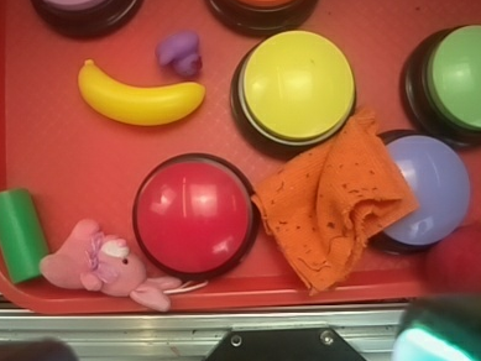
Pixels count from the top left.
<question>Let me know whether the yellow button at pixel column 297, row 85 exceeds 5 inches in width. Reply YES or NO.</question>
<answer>NO</answer>
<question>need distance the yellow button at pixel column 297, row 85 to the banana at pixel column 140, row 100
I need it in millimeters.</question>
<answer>105 millimeters</answer>
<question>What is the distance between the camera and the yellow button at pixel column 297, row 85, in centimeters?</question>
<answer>26.5 centimeters</answer>
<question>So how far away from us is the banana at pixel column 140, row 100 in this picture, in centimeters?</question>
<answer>27.1 centimeters</answer>
